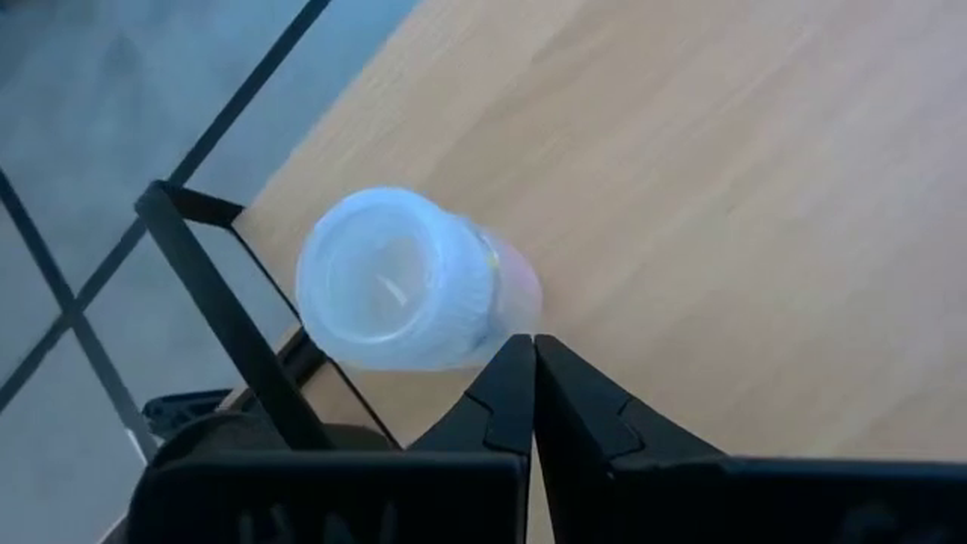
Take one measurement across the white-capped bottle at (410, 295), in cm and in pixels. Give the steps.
True size ≈ 3.7 cm
Endpoints: (373, 369), (453, 215)
Apparent size = √((453 − 373)² + (369 − 215)²) = 174 px
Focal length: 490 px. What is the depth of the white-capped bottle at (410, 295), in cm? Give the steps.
Depth = focal length × true size ÷ apparent size = 490 × 3.7 ÷ 174 = 10.4 cm
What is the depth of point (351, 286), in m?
0.104
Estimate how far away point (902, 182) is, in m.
0.111
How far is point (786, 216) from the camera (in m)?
0.118
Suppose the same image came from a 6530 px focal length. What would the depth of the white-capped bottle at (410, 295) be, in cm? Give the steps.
Depth = focal length × true size ÷ apparent size = 6530 × 3.7 ÷ 174 = 138.9 cm
